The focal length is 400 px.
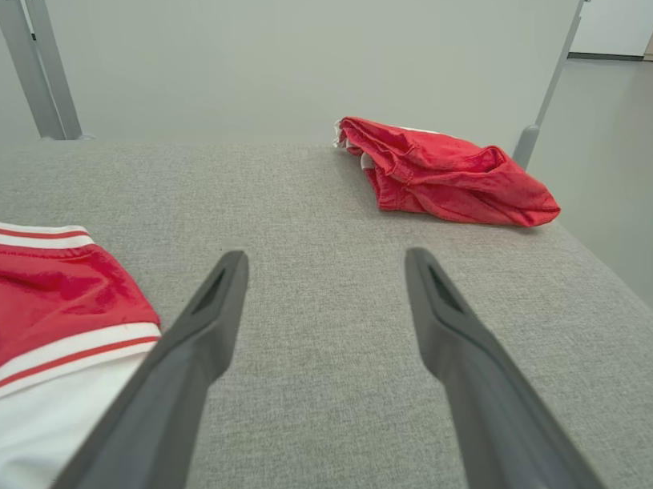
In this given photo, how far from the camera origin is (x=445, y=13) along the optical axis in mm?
720

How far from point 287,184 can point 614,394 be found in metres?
0.27

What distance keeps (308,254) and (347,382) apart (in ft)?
0.32

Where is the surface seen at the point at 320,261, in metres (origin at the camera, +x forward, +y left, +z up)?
(0.268, 0.004, -0.012)

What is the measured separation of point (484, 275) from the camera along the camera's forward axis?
0.28 meters

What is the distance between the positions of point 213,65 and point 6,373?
0.65 metres

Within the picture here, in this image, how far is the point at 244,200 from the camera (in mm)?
316

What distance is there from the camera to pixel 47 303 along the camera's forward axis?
0.20 meters

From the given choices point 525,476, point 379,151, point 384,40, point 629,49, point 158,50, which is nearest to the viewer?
point 525,476

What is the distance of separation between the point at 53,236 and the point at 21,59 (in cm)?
59.9

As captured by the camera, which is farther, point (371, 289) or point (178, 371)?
point (371, 289)

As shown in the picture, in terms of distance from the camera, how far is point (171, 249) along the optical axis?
0.26m

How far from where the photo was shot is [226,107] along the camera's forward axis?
73.2cm

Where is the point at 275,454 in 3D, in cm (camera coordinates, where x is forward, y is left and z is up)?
(17.2, 2.2, -9.1)

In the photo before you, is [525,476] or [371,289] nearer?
[525,476]

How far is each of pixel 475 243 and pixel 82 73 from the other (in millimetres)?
692

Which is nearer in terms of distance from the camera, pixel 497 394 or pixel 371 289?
pixel 497 394

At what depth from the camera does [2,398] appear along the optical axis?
15.4cm

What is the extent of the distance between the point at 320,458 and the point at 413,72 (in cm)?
76.3

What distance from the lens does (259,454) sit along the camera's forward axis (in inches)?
6.75

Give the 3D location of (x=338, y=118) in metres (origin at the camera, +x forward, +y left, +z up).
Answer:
(0.797, -0.023, 0.257)

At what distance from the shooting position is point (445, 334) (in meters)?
0.08

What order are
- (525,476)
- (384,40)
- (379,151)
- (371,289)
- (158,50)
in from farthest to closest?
(384,40), (158,50), (379,151), (371,289), (525,476)
